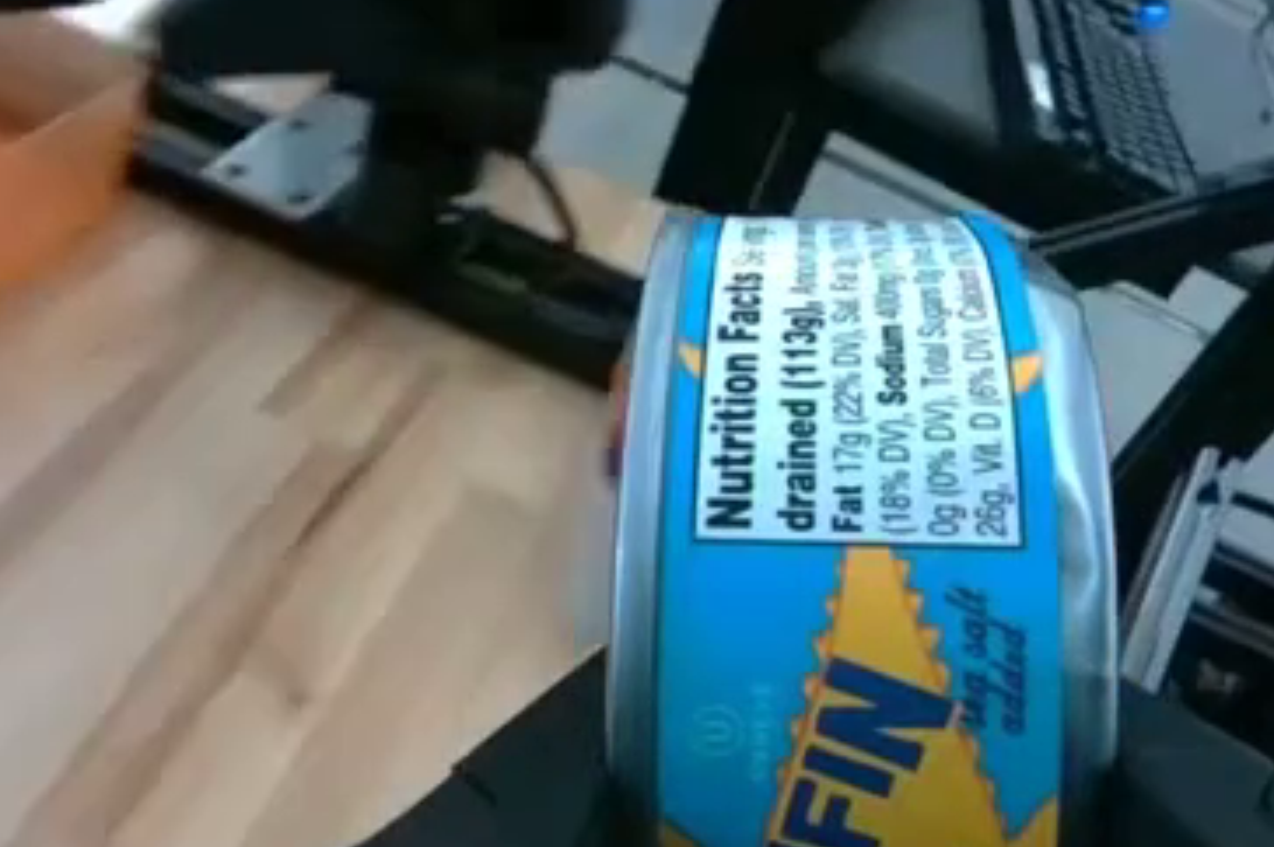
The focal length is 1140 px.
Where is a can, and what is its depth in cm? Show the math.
Pixel: (866, 565)
Endpoints: (610, 652), (1114, 652)
Apparent span = 1114 - 610 = 504 px
Real span: about 3.5 cm
Distance = focal length * real span / apparent span = 1140 * 3.5 / 504 = 7.9 cm
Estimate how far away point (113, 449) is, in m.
0.418
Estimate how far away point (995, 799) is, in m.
0.076
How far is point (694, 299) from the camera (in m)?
0.089
